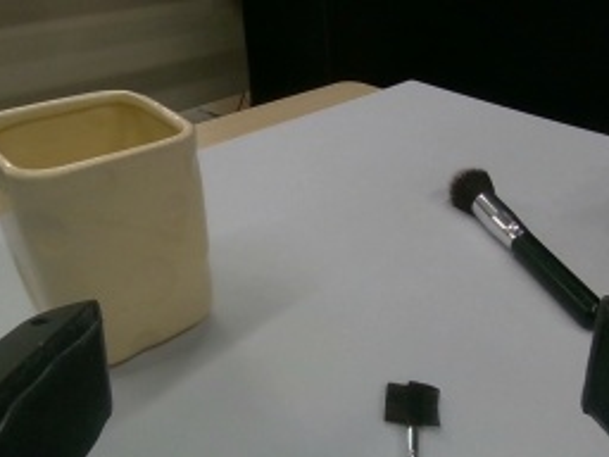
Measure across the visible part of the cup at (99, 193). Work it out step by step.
True size ≈ 12.8 cm
Edge pixels: (70, 99), (148, 346)
Apparent size = sqrt((148 - 70)^2 + (346 - 99)^2) = 259 px
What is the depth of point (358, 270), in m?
0.328
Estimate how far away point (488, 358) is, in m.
0.269
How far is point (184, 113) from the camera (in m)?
1.782
